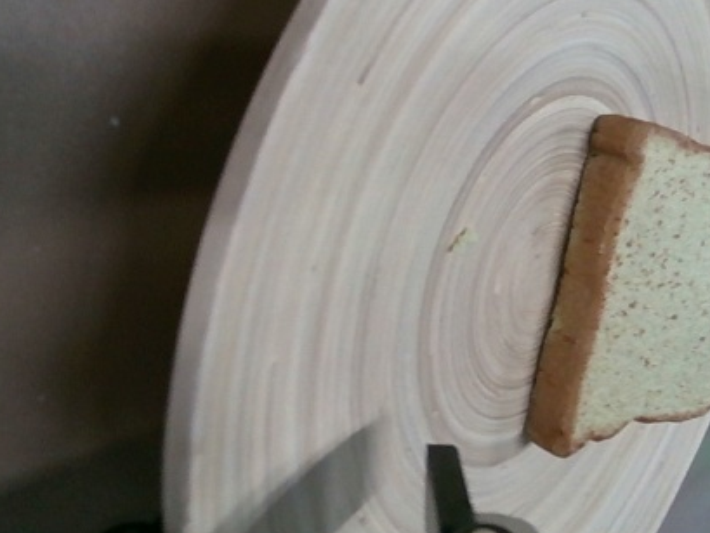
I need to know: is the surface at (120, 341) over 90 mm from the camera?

yes

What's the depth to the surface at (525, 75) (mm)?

174 mm

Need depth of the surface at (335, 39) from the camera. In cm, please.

10.2 cm

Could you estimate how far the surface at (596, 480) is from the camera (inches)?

10.9 in

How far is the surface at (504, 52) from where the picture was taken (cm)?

16.2 cm

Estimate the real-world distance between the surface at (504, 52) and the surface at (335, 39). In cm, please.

7.4 cm

